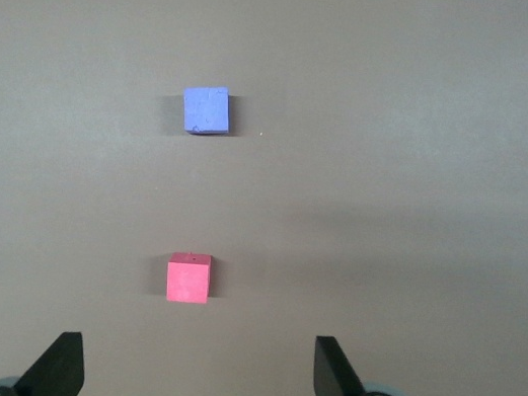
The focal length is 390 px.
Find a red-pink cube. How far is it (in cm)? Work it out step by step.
Position in the image: (189, 279)
Endpoints: (186, 302), (190, 253)
Span in the image = √((190 − 186)² + (302 − 253)²) = 49 px
Physical span ≈ 7.5 cm
Distance = focal length × physical span / span in the image = 390 × 7.5 / 49 = 59.7 cm
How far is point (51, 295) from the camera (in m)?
0.644
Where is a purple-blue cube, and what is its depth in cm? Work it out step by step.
Position in the image: (206, 111)
Endpoints: (206, 87), (206, 134)
Span in the image = 134 − 87 = 47 px
Physical span ≈ 6.4 cm
Distance = focal length × physical span / span in the image = 390 × 6.4 / 47 = 53.1 cm
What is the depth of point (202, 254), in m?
0.631
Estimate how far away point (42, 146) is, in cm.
61.3
